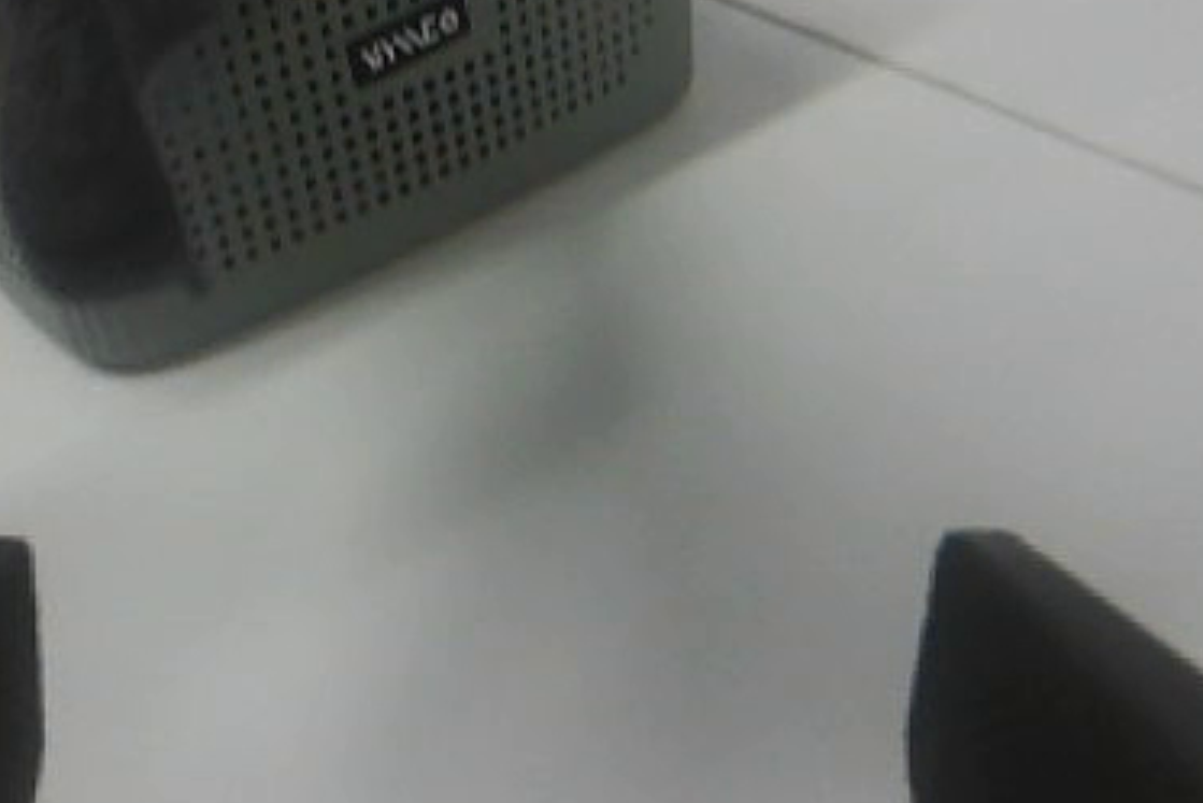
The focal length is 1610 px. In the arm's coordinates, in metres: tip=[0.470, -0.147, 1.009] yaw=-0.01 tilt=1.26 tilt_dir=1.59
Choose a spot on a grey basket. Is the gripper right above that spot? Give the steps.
Grey basket: at (443, 59)
Going straight down, the gripper lands: below the picture
Gap right in the picture ≈ -0.022 m
Gap up in the picture ≈ 0.396 m
Picture right, in the arm's axes = (cos(yaw), sin(yaw)) = (cos(-0.01), sin(-0.01)) = (1.000, -0.010)
Picture up, in the arm's axes = (-sin(yaw), cos(yaw)) = (0.010, 1.000)
Move = gap right × picture right + gap up × picture up = -0.022 × (1.000, -0.010) + 0.396 × (0.010, 1.000) = (-0.018, 0.396) m
Goal = tip + move = (0.470, -0.147) + (-0.018, 0.396) = (0.452, 0.249) m
Length of the move = √((-0.018)² + 0.396²) = 0.396 m
Lined up (within 0.02 m)? 0.396 ≥ 0.02, so no
